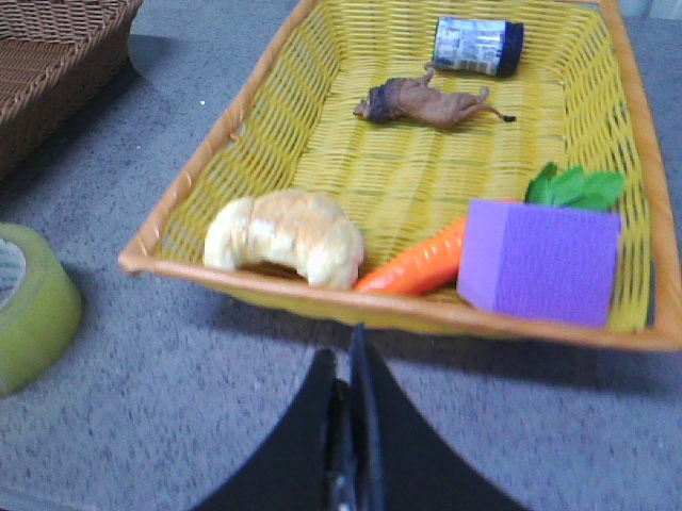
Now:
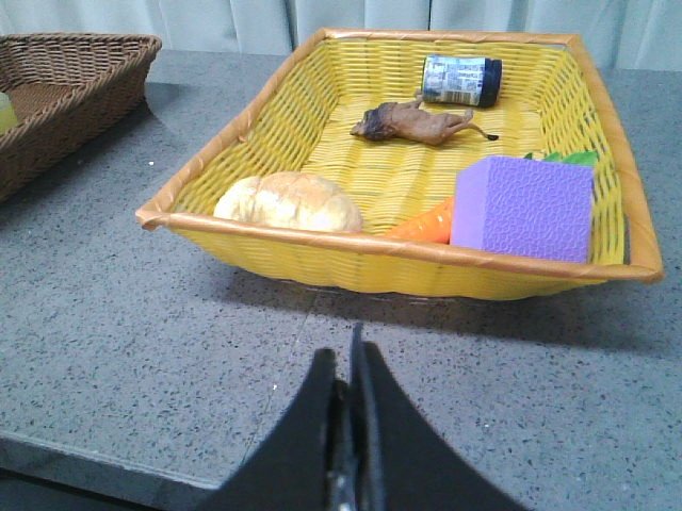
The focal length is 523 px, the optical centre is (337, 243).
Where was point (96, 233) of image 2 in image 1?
[83, 240]
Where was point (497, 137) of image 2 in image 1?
[514, 119]
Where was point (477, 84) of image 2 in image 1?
[496, 54]
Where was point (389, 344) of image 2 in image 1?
hidden
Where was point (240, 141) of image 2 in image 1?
[232, 139]
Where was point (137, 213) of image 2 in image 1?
[121, 256]
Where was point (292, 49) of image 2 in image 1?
out of view
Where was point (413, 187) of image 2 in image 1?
[421, 186]
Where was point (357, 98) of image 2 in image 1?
[361, 62]
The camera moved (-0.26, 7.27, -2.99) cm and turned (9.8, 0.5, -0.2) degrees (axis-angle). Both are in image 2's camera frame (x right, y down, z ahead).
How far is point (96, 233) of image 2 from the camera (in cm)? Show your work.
Same point in image 1: (83, 240)
Lens distortion: small
Without the rotation = (83, 240) rotated by (-9.8, -0.5, 0.2) degrees = (74, 330)
Disparity in y = 330 - 233 = 97 px
Pixels from centre = 330 - 243 = 87 px
Depth = (focal length * move down - pixels from centre * move ahead) / disparity = (523 * 7.27 - 87 * (-2.99)) / 97 = (3802.21 - (-260.13)) / 97 = 4062.34 / 97 = 41.9 cm
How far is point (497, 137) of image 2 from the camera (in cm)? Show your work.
Same point in image 1: (514, 119)
Lens distortion: small
Without the rotation = (514, 119) rotated by (-9.8, -0.5, 0.2) degrees = (505, 211)
Disparity in y = 211 - 137 = 74 px
Pixels from centre = 211 - 243 = -32 px
Depth = (focal length * move down - pixels from centre * move ahead) / disparity = (523 * 7.27 - (-32) * (-2.99)) / 74 = (3802.21 - 95.68) / 74 = 3706.53 / 74 = 50.1 cm
